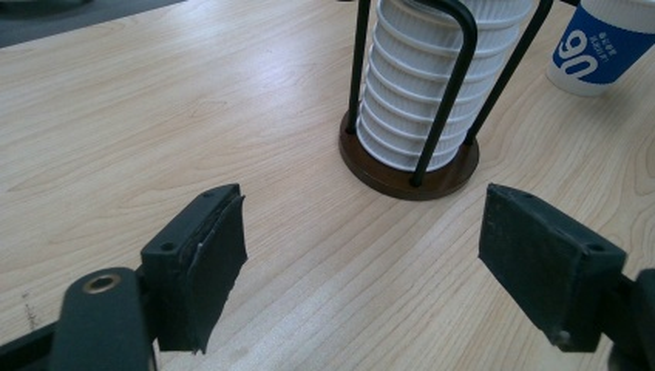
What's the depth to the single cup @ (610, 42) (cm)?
28.4 cm
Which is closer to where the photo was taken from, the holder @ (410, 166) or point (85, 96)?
the holder @ (410, 166)
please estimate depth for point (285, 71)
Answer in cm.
31.3 cm
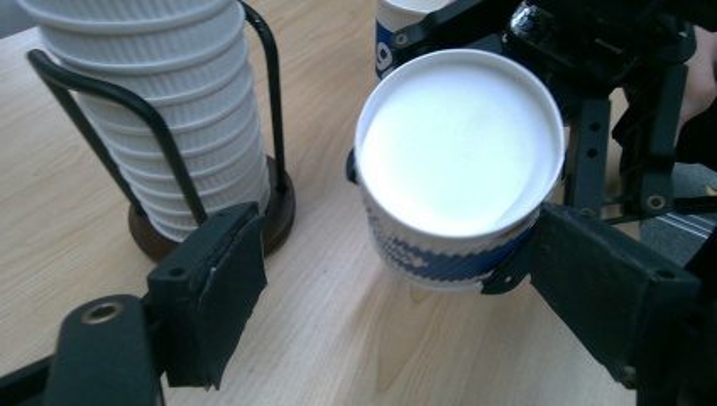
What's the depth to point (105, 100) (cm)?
13.4 cm
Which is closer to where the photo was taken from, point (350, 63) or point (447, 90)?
point (447, 90)
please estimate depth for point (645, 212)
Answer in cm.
12.5 cm
